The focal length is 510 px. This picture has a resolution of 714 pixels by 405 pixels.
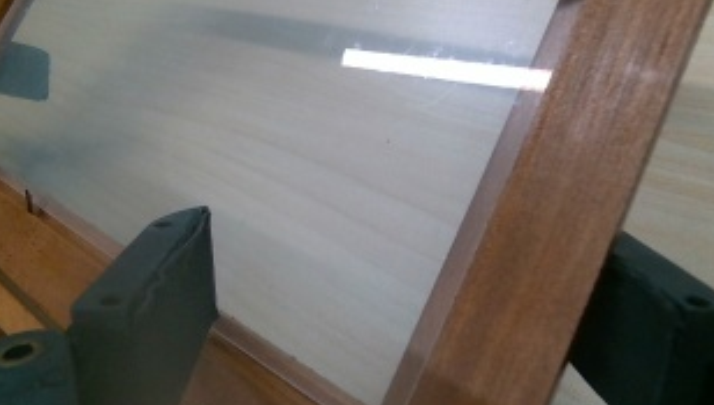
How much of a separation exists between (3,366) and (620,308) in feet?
0.271

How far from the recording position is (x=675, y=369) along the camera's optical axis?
0.221 feet

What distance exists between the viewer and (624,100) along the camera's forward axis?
7.4 cm

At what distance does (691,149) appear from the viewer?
159mm

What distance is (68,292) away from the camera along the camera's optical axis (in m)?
0.109

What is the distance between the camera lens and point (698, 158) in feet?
0.514

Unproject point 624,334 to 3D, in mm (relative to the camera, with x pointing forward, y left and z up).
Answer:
(75, -39, -19)

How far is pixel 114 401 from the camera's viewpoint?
6.6 centimetres

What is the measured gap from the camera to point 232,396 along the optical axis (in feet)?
0.276

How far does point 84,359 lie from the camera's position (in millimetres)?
63

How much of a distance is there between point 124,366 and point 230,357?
27 mm

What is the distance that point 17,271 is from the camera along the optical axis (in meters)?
0.119

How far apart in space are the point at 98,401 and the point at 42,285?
0.061 metres

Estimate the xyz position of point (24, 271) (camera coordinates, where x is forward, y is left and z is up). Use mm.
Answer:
(118, 81, -17)

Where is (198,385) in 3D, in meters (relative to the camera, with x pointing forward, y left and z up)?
(0.087, 0.028, -0.032)
